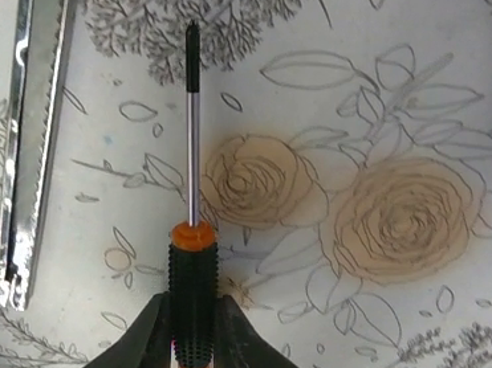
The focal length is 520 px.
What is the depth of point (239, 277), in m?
0.147
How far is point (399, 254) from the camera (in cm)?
14.0
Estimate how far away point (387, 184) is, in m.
0.128
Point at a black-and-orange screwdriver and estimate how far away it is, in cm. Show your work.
Position in the image: (192, 254)
Edge pixels: (170, 250), (216, 250)
Size in pixels = 216 − 170 = 46 px
Actual size ≈ 1.2 cm
Depth = focal length × actual size ÷ size in pixels = 520 × 1.2 ÷ 46 = 13.6 cm
